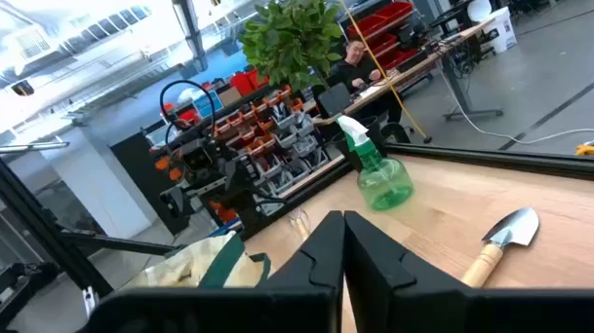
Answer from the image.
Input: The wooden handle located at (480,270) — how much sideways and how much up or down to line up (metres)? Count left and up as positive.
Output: -0.152, -0.139
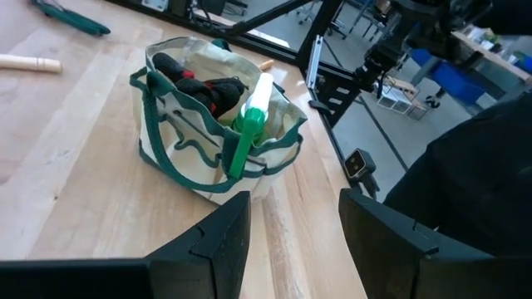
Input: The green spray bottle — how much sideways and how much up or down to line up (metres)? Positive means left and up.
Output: +0.024, +0.008
